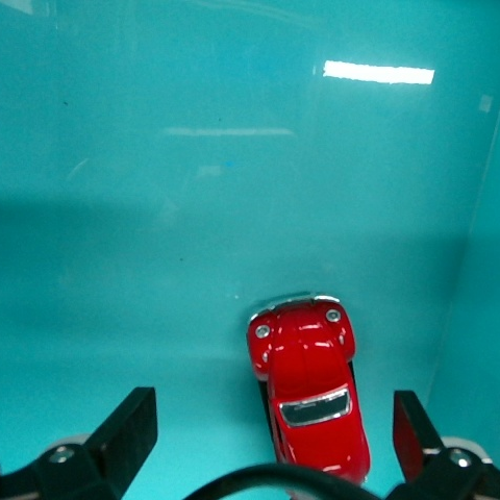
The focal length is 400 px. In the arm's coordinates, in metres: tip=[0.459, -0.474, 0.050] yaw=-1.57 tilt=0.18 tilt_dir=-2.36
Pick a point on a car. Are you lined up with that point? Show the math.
Car: pixel (300, 339)
Going straight down, the gripper lands at: (273, 363)
Offset right in the image ≈ 0.013 m
Offset up in the image ≈ 0.010 m
Image right, in the arm's axes = (cos(yaw), sin(yaw)) = (cos(-1.57), sin(-1.57)) = (0.001, -1.000)
Image up, in the arm's axes = (-sin(yaw), cos(yaw)) = (1.000, 0.001)
Move = offset right × image right + offset up × image up = 0.013 × (0.001, -1.000) + 0.010 × (1.000, 0.001) = (0.010, -0.013) m
New position = tip + move = (0.459, -0.474) + (0.010, -0.013) = (0.469, -0.487) m
Length of the move = √(0.010² + (-0.013)²) = 0.016 m
Lined up (within 0.02 m)? 0.016 < 0.02, so yes
